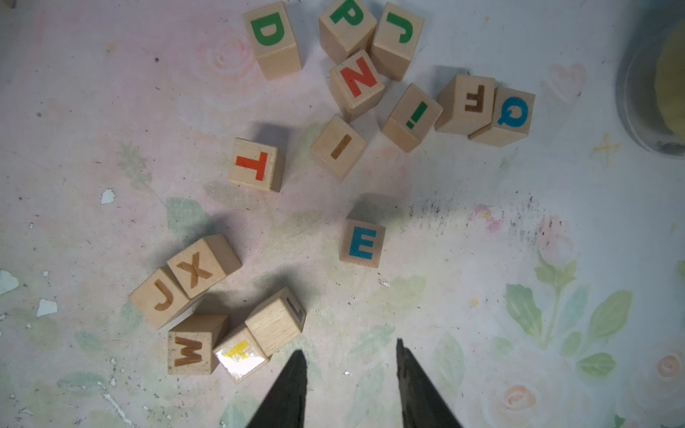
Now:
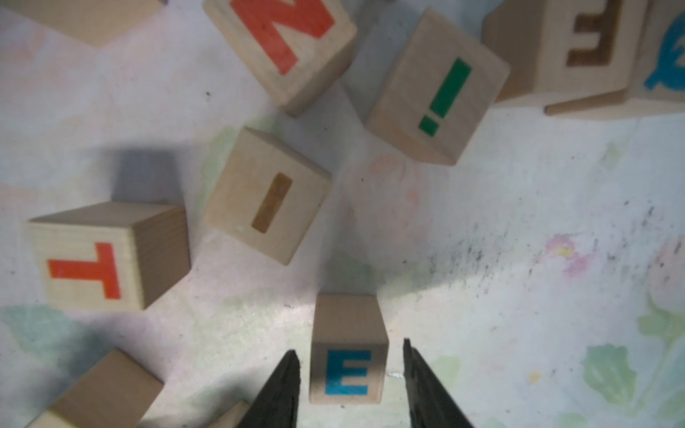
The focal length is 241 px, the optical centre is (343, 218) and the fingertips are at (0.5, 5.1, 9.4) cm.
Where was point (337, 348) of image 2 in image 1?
[359, 226]
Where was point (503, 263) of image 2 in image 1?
[451, 217]
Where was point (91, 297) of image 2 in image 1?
[249, 177]
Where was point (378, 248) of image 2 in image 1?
[382, 196]
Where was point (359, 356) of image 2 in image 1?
[369, 233]
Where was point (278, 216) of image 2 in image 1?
[343, 152]
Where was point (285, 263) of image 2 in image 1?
[341, 176]
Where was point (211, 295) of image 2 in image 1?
[286, 209]
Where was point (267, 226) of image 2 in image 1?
[337, 156]
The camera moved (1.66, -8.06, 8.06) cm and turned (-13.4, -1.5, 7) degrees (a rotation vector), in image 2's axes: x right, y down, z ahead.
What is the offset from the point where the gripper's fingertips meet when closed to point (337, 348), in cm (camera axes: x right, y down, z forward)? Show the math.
Match in image 1: (359, 226)
Lens distortion: small
With the camera's turn undone = (359, 226) rotated by (13.4, 1.5, -7) degrees = (363, 167)
Disparity in y = 167 - 348 = -181 px
Pixels from centre = 167 - 218 = -51 px
Depth = (focal length * move down - pixels from centre * move ahead) / disparity = (241 * (-8.06) - (-51) * 8.06) / (-181) = (-1942.46 - (-411.06)) / (-181) = -1531.4 / (-181) = 8.5 cm
Right of the camera: about -0.2 cm
Down from the camera: about 4.3 cm
Offset = (right, down, depth) - fingertips = (-0.2, 4.3, 8.5) - (0.5, 5.1, 9.4) = (-0.7, -0.8, -0.9) cm
Between the fingers? maybe
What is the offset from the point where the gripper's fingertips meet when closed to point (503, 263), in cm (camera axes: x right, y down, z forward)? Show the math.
Match in image 1: (451, 217)
Lens distortion: small
With the camera's turn undone = (451, 217) rotated by (13.4, 1.5, -7) degrees = (458, 145)
Disparity in y = 145 - 263 = -118 px
Pixels from centre = 145 - 218 = -73 px
Depth = (focal length * move down - pixels from centre * move ahead) / disparity = (241 * (-8.06) - (-73) * 8.06) / (-118) = (-1942.46 - (-588.38)) / (-118) = -1354.08 / (-118) = 11.5 cm
Right of the camera = (x - centre x) * depth / focal length = (503 - 343) * 11.5 / 241 = 7.6 cm
Down from the camera = (y - centre y) * depth / focal length = (263 - 218) * 11.5 / 241 = 2.1 cm
Offset = (right, down, depth) - fingertips = (7.6, 2.1, 11.5) - (0.5, 5.1, 9.4) = (7.1, -3.0, 2.1) cm
Between the fingers? no
